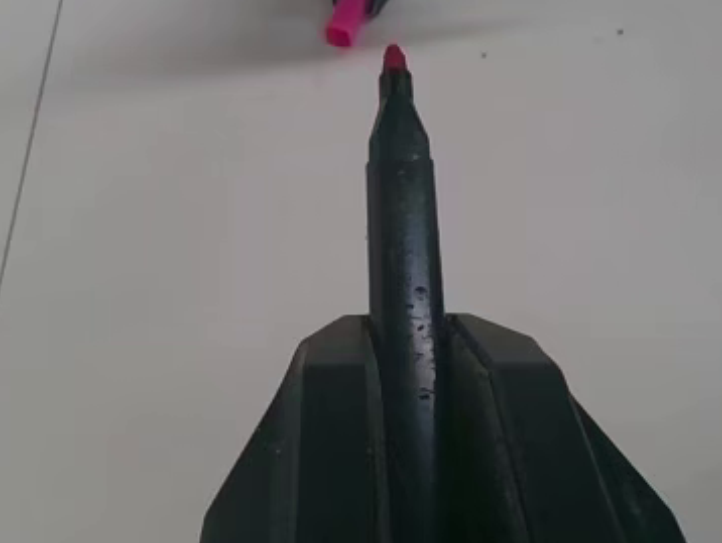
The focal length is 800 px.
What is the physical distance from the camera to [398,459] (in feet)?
0.27

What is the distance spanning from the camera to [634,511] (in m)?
0.07

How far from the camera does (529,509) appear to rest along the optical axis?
63mm

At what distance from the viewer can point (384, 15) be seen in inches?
11.28

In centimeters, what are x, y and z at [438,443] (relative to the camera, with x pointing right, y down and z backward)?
(0.8, 1.8, -8.2)

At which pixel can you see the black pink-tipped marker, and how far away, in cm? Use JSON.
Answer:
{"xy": [398, 192], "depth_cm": 10.2}

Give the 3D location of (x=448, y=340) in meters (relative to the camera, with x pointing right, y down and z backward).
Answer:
(0.010, 0.008, -0.091)

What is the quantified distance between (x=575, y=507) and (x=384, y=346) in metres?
0.03

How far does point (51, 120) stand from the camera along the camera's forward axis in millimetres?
312

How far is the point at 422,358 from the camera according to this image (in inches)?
3.49

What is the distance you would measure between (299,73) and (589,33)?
0.330 feet

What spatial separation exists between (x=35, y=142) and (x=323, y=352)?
0.869 ft

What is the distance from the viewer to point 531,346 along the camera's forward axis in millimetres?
83

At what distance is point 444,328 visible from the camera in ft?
0.30
